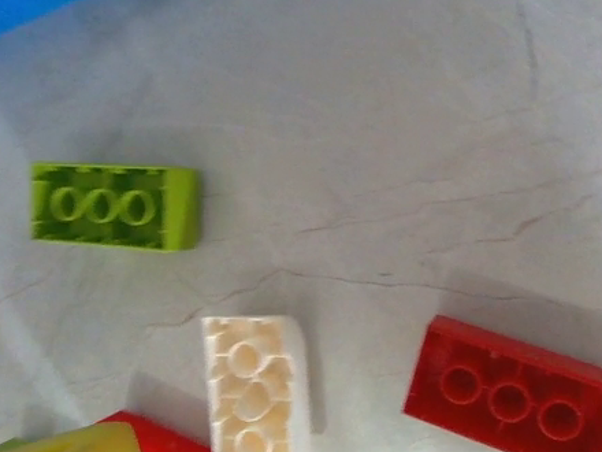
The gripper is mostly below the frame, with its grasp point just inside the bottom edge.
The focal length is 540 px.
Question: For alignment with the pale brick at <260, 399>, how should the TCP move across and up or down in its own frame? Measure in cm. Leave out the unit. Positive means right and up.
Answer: [-4.6, -6.3]

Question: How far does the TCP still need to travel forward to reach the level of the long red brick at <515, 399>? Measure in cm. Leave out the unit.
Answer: 6.7

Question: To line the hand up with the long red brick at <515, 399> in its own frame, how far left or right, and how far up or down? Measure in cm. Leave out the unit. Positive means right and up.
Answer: [+4.2, -4.9]

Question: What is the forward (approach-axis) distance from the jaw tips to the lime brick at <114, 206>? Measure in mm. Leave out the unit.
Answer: 122

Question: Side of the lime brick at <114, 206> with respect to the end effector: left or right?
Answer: left

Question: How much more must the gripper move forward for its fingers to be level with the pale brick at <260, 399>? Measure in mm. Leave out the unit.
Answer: 83

